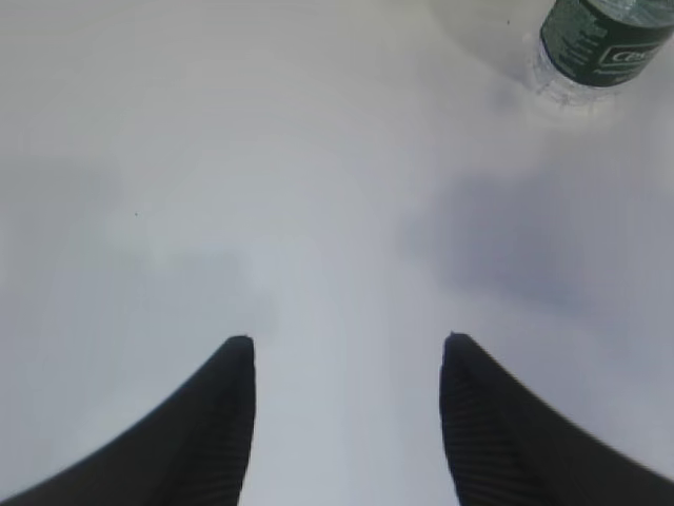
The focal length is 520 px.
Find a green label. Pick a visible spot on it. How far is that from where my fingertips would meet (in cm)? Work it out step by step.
Where the fingertips would meet: at (347, 373), depth ≈ 12.0 cm
Green label: at (600, 52), depth ≈ 25.9 cm
Forward = object depth − fingertip depth = 25.9 − 12.0 = 13.9 cm
Right of the fingertips ≈ 12.8 cm
Down from the fingertips ≈ -12.3 cm
Straight-line distance = √(forward² + right² + down²) = √(13.9² + 12.8² + (-12.3)²) = 22.5 cm
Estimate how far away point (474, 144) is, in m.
0.313
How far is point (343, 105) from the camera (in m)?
0.326
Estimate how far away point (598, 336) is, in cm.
28.1
